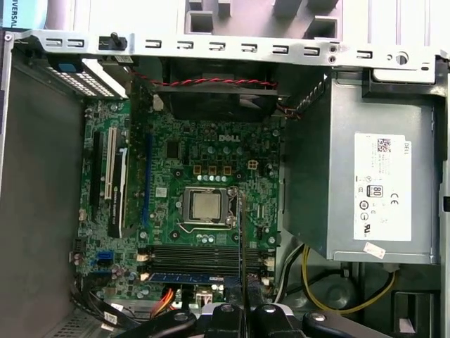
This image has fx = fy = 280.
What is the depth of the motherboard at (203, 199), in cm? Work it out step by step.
True span ≈ 24.9 cm
Edge pixels: (81, 188), (282, 207)
Apparent span = √((282 - 81)² + (207 - 188)²) = 202 px
Depth = focal length × true span / apparent span = 280 × 24.9 / 202 = 34.5 cm
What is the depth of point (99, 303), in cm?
27.1
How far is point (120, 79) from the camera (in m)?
0.272
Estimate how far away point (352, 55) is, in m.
0.194
